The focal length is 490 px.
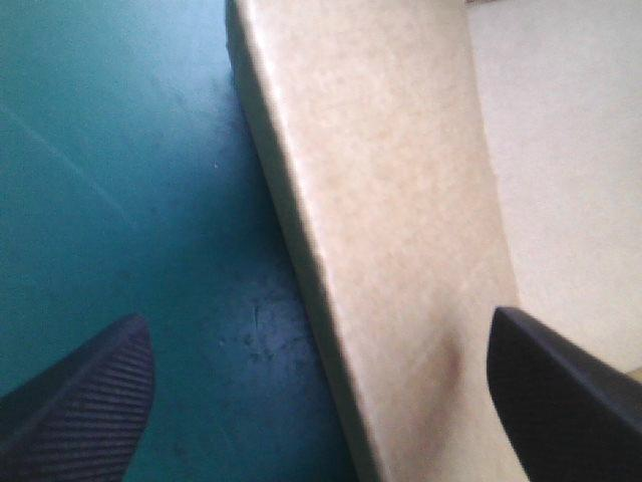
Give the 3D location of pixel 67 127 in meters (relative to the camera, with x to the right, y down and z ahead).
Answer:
(-0.086, -0.031, 0.173)

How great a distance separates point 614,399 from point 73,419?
0.288ft

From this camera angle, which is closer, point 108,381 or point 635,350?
point 108,381

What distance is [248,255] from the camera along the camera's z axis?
195mm

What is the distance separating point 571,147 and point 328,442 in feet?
0.529

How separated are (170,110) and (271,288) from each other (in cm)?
7.8

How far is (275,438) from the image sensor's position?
0.210 meters

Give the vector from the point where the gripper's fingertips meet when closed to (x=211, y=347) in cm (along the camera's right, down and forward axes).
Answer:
(-4.4, 2.1, 7.8)

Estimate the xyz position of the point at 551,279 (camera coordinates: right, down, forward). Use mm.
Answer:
(101, 27, 216)

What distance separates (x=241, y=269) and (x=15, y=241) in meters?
0.080

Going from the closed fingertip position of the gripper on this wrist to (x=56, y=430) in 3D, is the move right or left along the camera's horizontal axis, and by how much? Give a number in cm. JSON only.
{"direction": "left", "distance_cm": 4.3}

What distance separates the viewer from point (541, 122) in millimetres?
202

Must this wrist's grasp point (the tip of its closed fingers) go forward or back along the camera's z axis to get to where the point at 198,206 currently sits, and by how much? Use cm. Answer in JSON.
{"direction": "forward", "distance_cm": 6.7}

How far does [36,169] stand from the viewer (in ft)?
0.571

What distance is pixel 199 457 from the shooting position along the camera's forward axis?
20.5 centimetres

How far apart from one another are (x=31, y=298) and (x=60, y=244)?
0.023 metres

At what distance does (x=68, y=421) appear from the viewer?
8.3 cm

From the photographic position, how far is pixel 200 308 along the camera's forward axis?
0.194 metres

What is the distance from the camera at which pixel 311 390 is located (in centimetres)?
21.0

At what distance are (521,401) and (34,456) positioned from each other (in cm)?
8.8

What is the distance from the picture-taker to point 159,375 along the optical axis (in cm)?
19.6

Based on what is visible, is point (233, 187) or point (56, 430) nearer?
point (56, 430)

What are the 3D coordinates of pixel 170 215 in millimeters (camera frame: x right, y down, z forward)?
(-55, 0, 186)

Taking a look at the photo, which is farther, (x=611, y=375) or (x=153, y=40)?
(x=153, y=40)

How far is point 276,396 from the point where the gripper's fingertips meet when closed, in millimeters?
99
